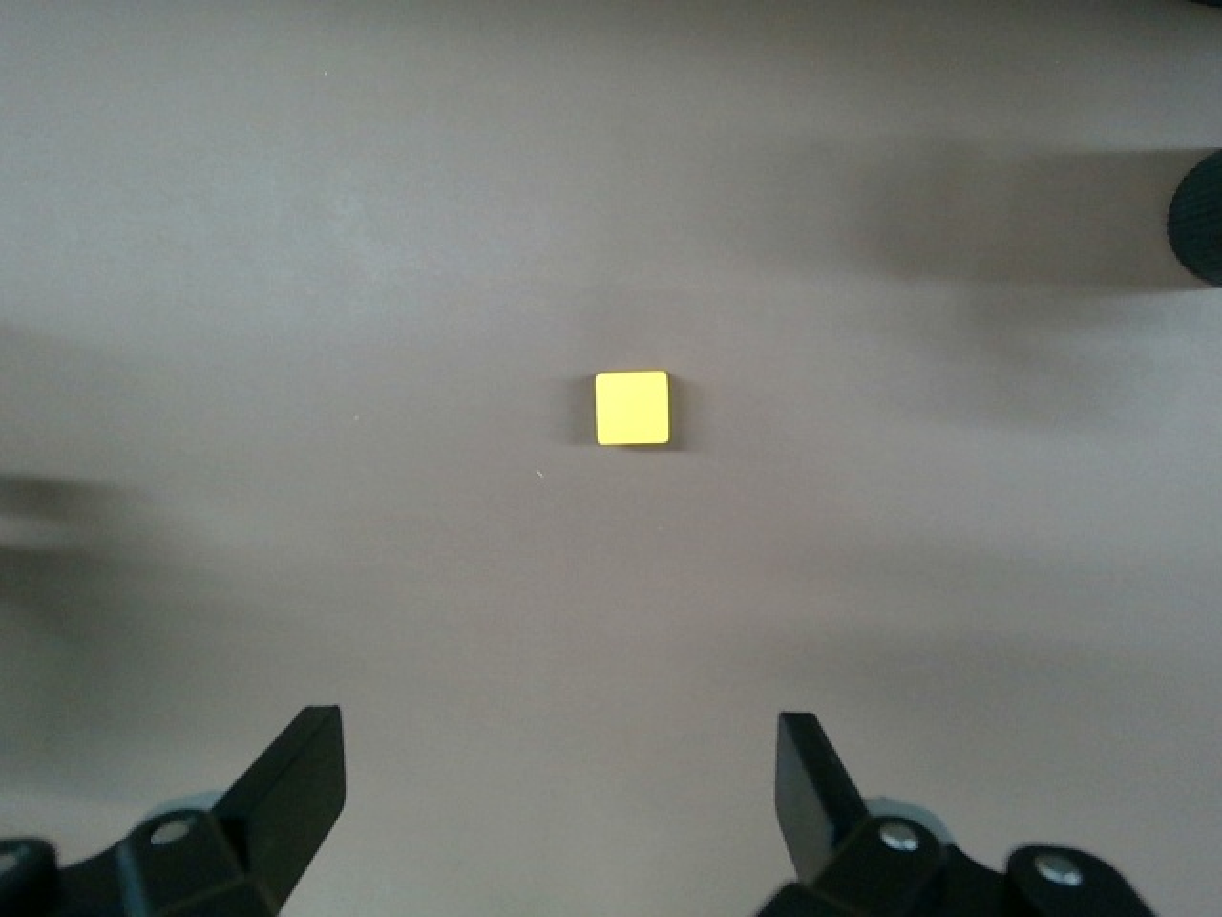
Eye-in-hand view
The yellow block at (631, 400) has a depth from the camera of 20.1 in.
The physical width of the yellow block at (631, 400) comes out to 2.0 in.
